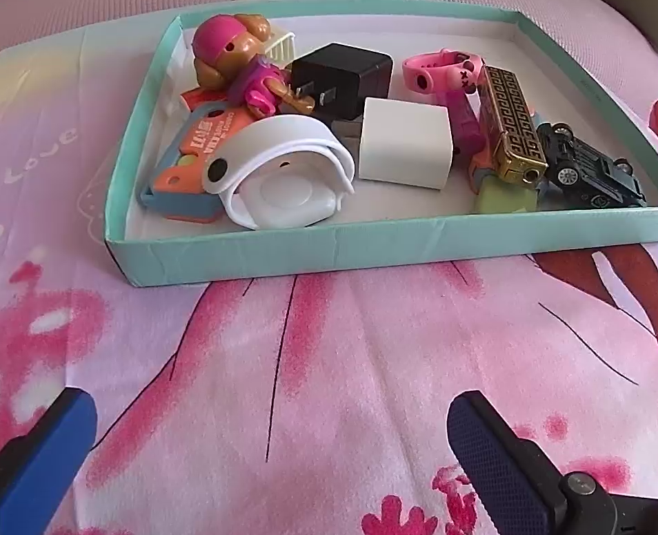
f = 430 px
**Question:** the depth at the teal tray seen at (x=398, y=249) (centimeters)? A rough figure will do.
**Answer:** ~16 cm

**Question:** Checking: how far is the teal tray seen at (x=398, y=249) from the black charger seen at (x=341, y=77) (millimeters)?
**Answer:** ~92 mm

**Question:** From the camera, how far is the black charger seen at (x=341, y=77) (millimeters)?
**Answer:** ~193 mm

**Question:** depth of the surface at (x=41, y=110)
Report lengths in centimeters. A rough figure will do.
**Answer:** ~24 cm

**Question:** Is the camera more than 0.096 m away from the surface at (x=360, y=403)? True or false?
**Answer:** true

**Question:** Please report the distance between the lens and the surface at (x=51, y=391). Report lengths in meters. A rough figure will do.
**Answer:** ~0.13 m

